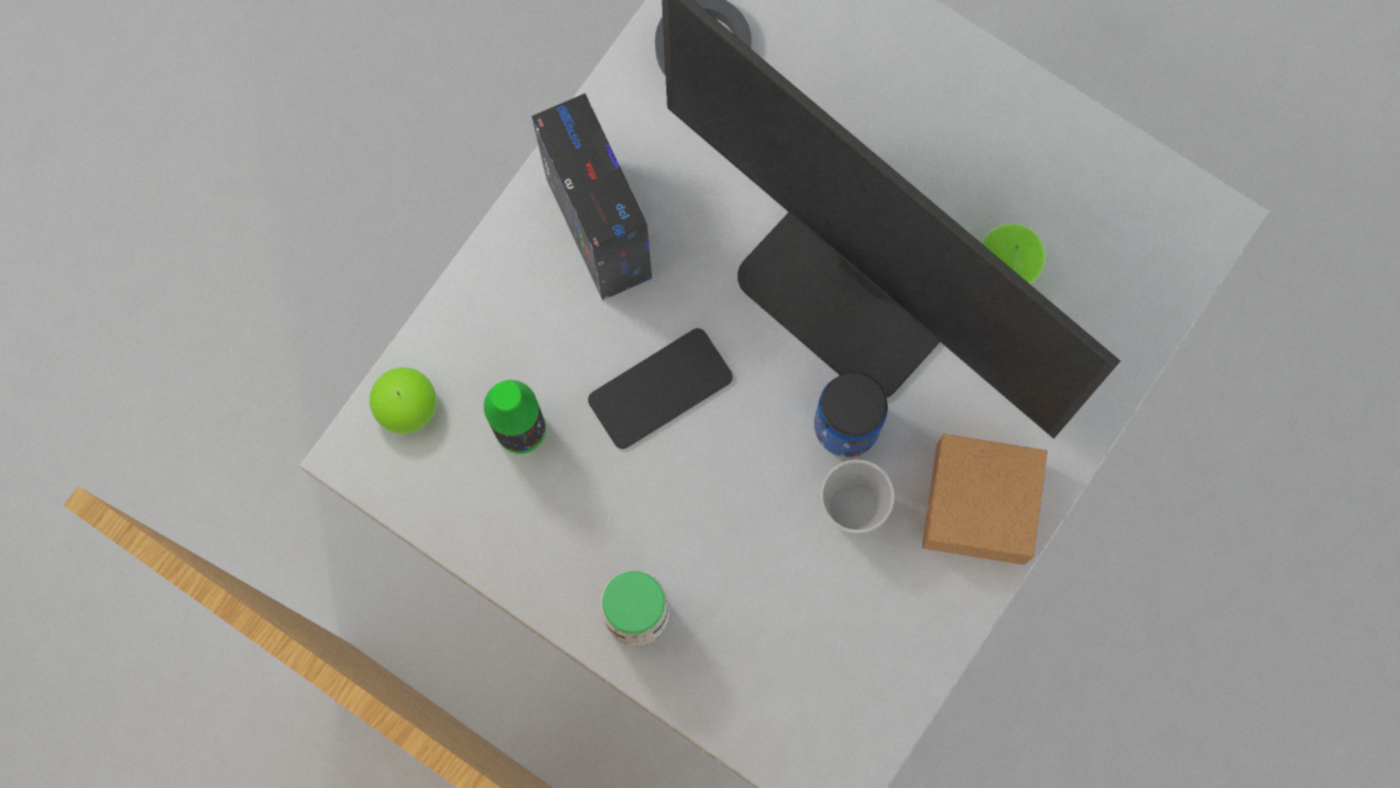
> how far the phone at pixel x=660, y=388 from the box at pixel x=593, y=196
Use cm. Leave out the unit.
26
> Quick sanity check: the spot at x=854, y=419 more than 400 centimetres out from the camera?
no
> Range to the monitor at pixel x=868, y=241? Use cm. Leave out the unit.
210
